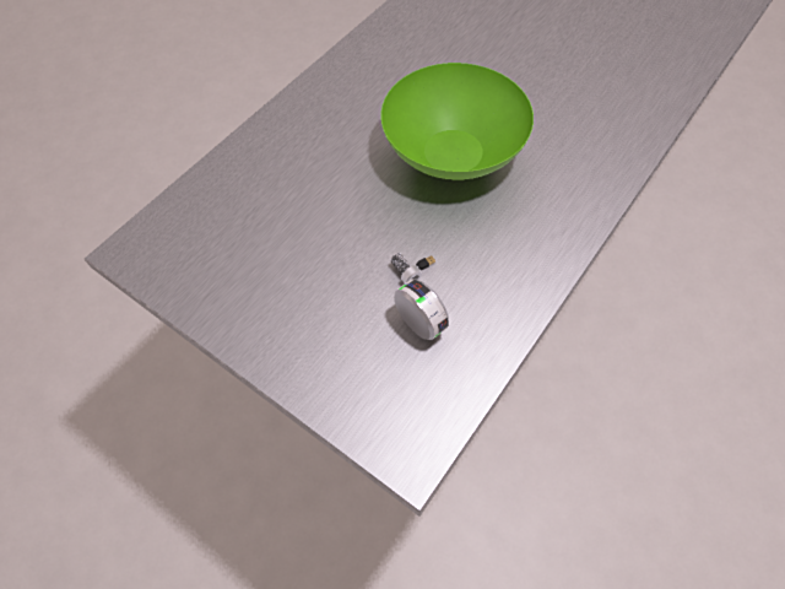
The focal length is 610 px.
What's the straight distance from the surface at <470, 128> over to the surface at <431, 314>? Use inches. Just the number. 17
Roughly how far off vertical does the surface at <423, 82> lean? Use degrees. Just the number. 29
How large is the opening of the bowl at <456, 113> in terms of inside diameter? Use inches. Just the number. 10
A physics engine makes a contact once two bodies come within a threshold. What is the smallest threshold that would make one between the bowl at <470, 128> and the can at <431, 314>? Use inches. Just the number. 7
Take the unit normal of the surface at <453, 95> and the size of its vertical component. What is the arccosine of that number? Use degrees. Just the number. 47
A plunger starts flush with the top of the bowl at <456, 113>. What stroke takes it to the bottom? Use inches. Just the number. 3
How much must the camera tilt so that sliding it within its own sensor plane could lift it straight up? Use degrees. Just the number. 60
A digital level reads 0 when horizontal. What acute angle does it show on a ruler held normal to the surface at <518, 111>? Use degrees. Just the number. 31
